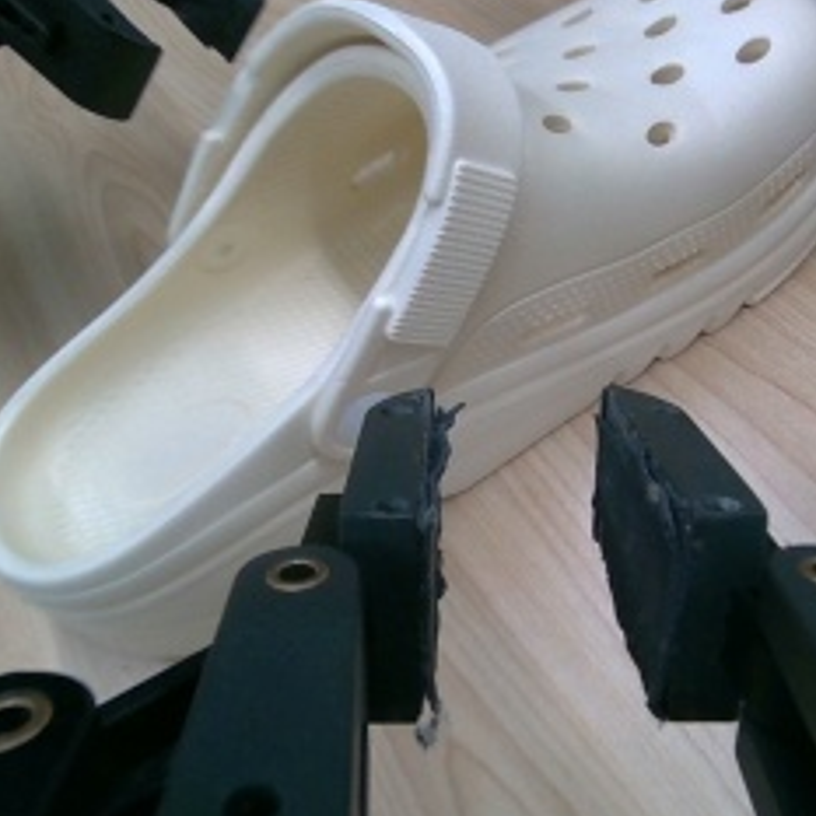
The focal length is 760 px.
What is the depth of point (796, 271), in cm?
22.7
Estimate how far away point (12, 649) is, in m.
0.220
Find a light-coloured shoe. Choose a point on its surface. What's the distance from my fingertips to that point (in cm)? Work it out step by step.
Where the fingertips would meet: pixel (517, 457), depth ≈ 11.2 cm
Light-coloured shoe: pixel (478, 218), depth ≈ 14.6 cm
Forward = object depth - fingertip depth = 14.6 - 11.2 = 3.4 cm
Right of the fingertips ≈ -0.5 cm
Down from the fingertips ≈ -4.4 cm
Straight-line distance = √(forward² + right² + down²) = √(3.4² + (-0.5)² + (-4.4)²) = 5.6 cm
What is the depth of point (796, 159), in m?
0.194
